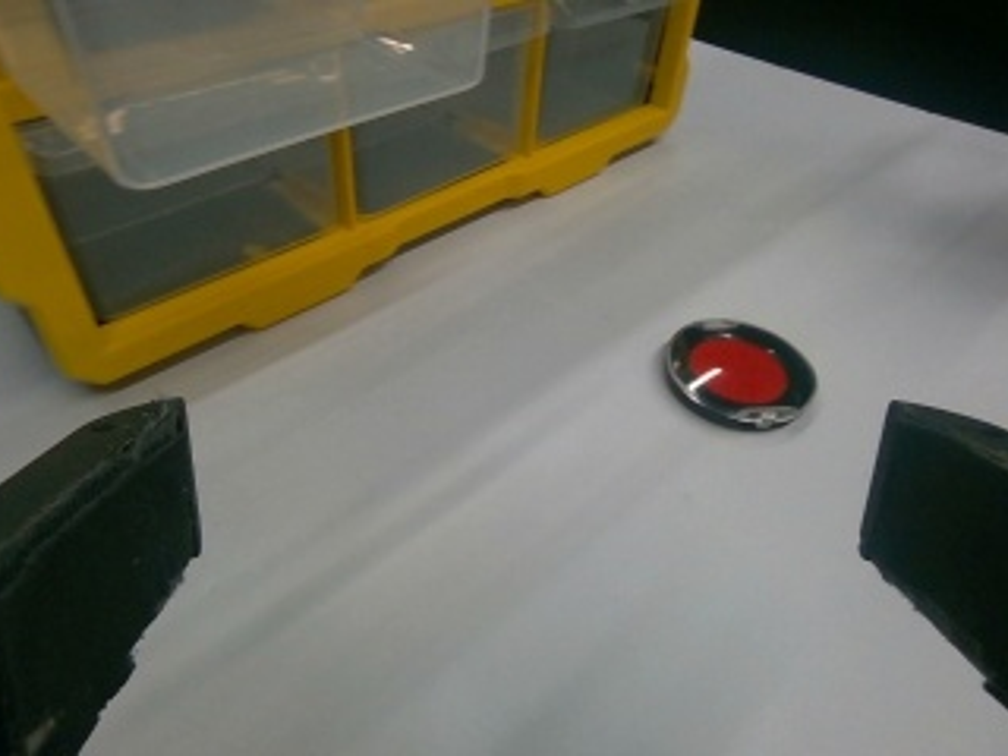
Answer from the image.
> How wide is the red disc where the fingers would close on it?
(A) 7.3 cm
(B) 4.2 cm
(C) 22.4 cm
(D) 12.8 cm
B
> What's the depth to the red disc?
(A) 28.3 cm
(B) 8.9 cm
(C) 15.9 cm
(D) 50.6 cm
A
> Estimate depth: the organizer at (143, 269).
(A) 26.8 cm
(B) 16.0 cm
A
